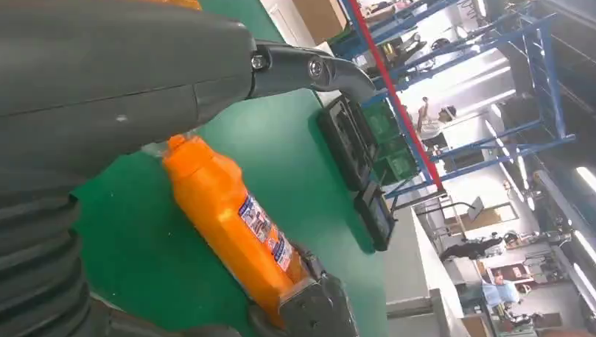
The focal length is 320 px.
| depth reading for pixel 169,196 | 35.0 cm |
| distance camera to pixel 407,327 | 140.3 cm |
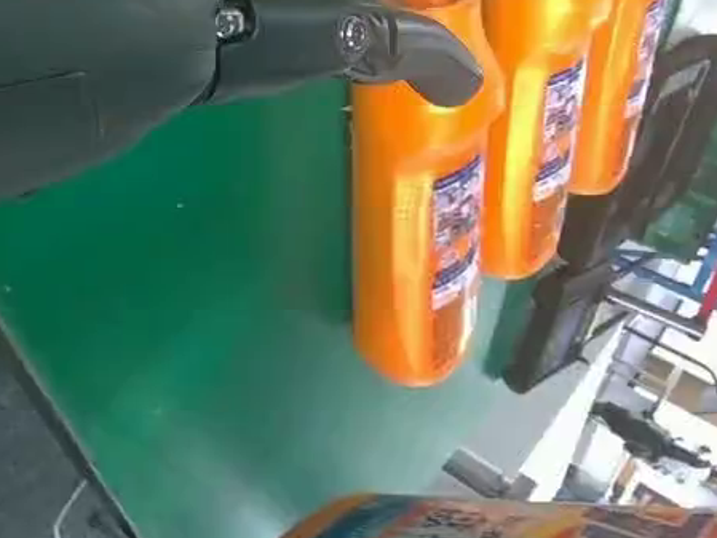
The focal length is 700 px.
| depth reading for pixel 559,15 | 39.4 cm |
| distance camera to pixel 551,26 | 39.7 cm |
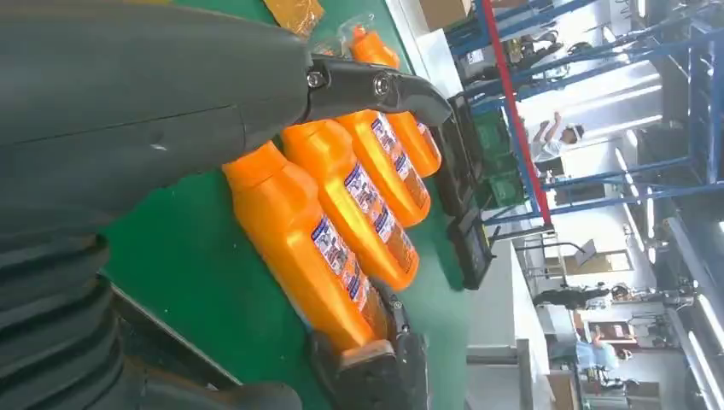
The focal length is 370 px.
| depth reading for pixel 335,360 | 35.5 cm |
| distance camera to pixel 284,206 | 30.5 cm |
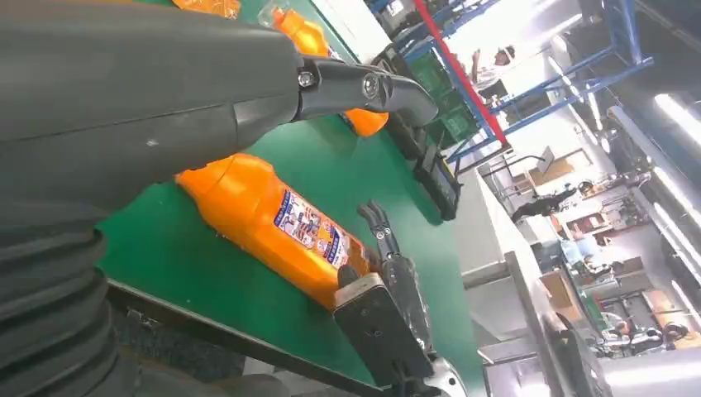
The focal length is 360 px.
| depth reading for pixel 319,265 | 35.8 cm |
| distance camera to pixel 114,230 | 26.1 cm |
